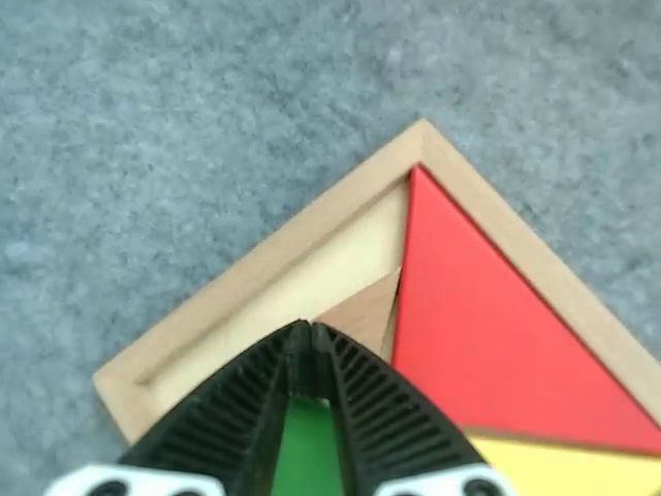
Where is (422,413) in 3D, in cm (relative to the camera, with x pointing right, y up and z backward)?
(1.5, -3.2, -8.9)

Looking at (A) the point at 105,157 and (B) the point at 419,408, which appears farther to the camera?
(A) the point at 105,157

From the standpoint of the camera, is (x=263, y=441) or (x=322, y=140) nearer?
(x=263, y=441)

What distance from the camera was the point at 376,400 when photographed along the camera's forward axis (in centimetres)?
9.4

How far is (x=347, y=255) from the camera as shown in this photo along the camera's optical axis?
13.1 cm

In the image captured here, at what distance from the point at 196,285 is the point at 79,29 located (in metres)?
0.101

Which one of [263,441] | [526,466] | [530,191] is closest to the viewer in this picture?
[263,441]

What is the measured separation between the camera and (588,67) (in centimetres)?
13.7

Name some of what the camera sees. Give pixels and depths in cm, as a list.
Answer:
- tray [257, 267]: 12.8 cm

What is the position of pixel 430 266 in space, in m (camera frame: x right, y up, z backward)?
(0.023, -0.005, -0.121)

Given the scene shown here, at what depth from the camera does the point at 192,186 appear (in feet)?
0.471

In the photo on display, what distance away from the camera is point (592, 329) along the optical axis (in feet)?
0.378

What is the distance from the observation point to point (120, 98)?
0.501 ft

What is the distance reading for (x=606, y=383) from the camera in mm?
112

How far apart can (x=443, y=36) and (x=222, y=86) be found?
2.80 inches

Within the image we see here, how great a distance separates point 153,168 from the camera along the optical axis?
0.479 ft

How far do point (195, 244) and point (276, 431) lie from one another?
64 millimetres
